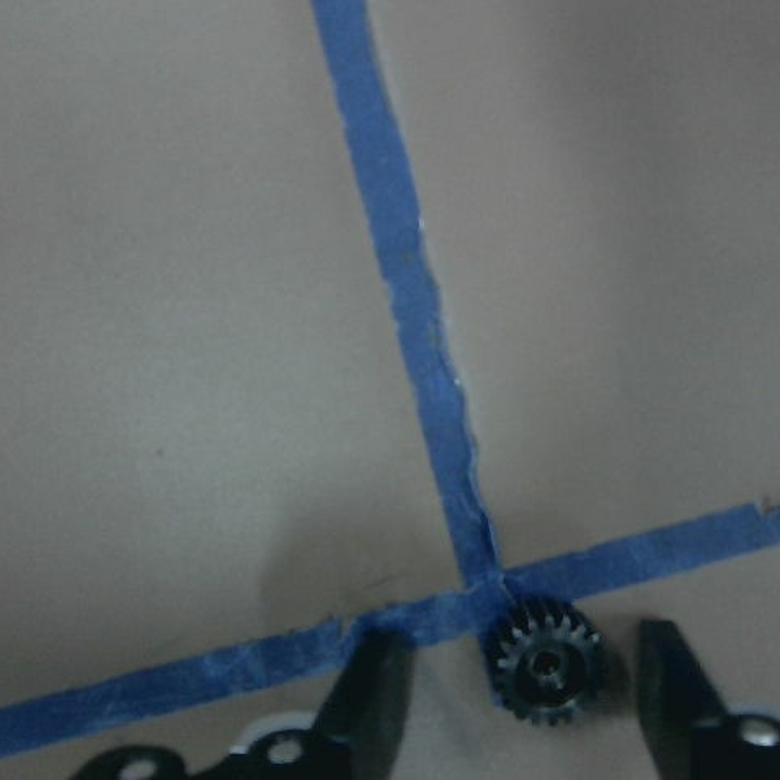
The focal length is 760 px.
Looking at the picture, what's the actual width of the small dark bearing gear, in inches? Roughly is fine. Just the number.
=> 1
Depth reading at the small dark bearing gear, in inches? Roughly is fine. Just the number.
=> 6
